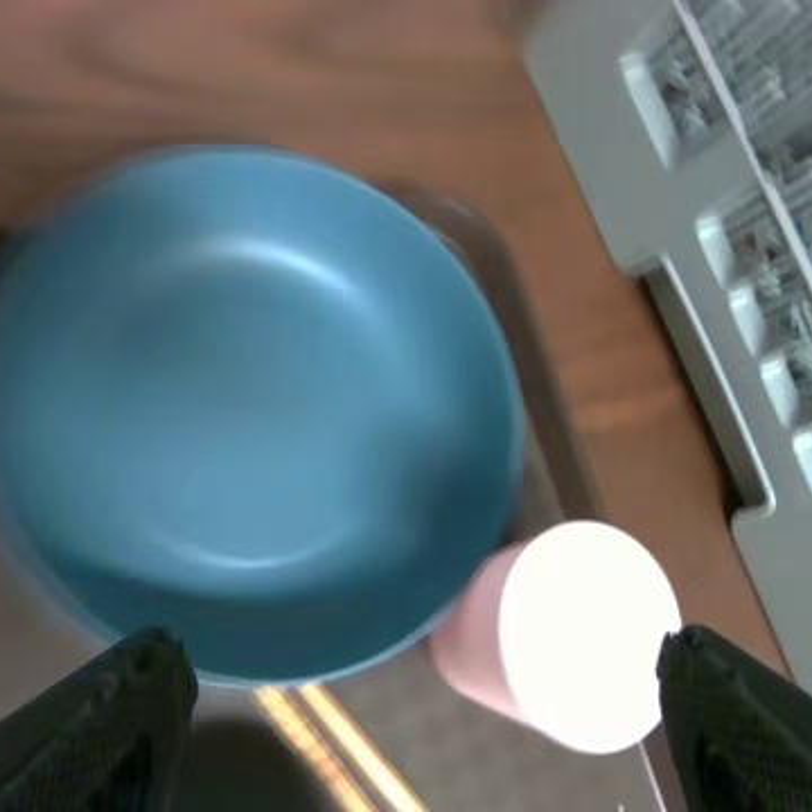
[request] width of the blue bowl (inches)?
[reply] 7.8
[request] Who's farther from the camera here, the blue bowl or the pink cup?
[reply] blue bowl
